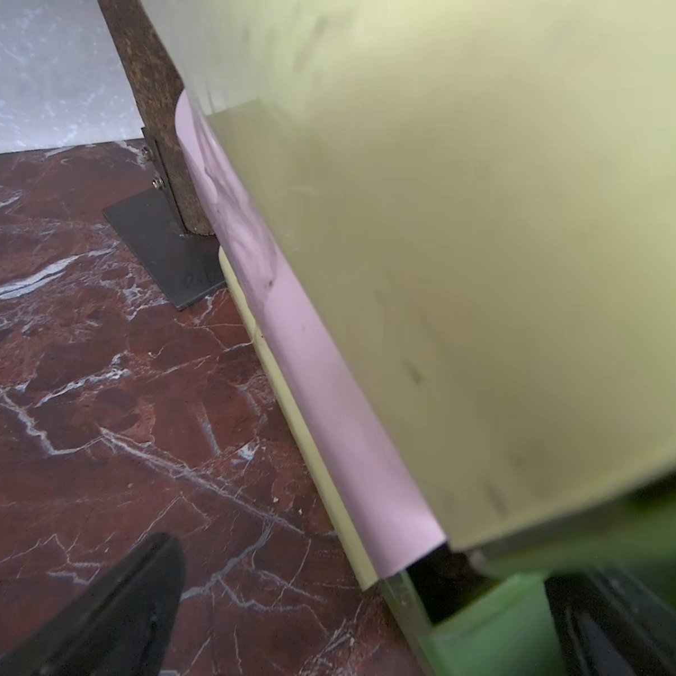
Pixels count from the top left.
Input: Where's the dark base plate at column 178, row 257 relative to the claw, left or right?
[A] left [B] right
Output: A
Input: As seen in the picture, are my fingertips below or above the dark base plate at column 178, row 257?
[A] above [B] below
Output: B
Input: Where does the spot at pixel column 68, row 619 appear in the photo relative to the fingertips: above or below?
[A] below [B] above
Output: A
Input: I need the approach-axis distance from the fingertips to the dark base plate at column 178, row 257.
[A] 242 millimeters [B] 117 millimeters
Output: A
